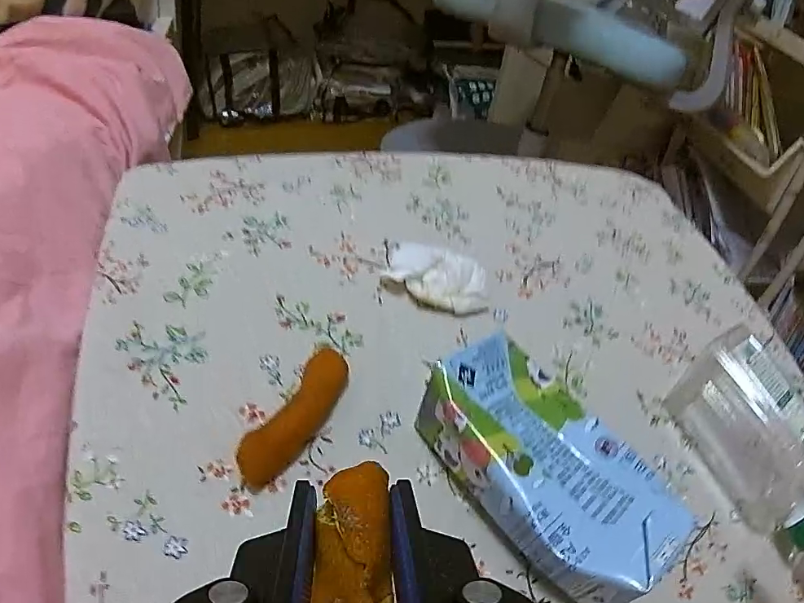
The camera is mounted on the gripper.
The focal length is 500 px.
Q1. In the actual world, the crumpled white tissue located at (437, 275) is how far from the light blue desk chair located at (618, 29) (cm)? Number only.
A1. 56.6

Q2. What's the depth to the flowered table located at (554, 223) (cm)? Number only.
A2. 35.7

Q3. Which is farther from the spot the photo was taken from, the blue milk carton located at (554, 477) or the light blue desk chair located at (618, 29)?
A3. light blue desk chair

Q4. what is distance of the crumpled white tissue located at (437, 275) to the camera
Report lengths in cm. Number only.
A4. 27.8

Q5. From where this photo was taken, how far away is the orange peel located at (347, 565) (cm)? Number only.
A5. 10.0

